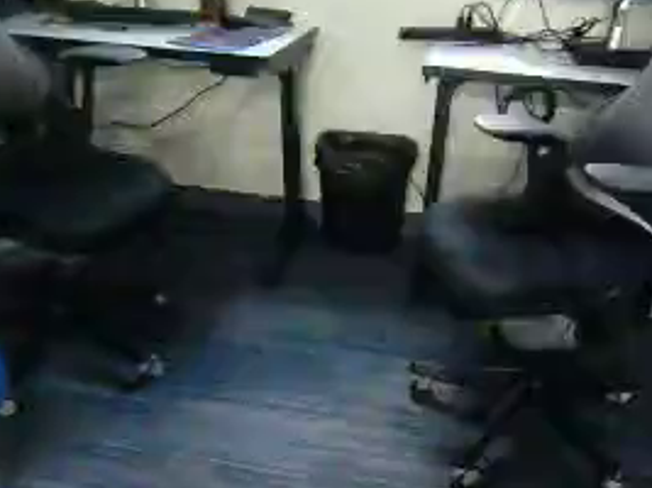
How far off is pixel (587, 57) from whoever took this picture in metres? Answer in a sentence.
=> The z-distance from the camera to pixel (587, 57) is 1.88 m.
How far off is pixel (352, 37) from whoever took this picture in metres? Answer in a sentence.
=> The z-distance from the camera to pixel (352, 37) is 2.29 m.
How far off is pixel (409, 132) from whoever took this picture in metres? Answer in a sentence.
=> The z-distance from the camera to pixel (409, 132) is 2.39 m.
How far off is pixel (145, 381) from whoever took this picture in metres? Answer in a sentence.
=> The z-distance from the camera to pixel (145, 381) is 1.63 m.
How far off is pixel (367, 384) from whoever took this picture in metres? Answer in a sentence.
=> The z-distance from the camera to pixel (367, 384) is 1.63 m.
